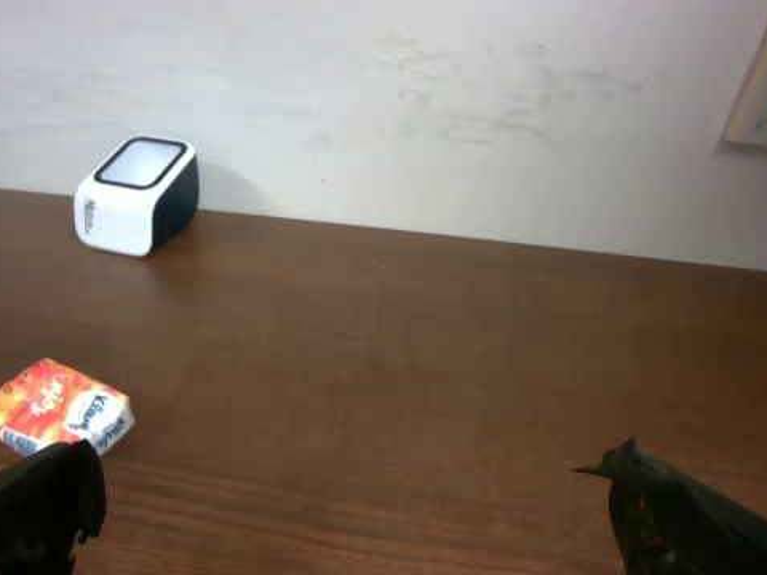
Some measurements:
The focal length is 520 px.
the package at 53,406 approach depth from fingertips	6.6 in
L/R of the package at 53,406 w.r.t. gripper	Left
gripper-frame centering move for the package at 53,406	6.6 in left, 4.6 in down
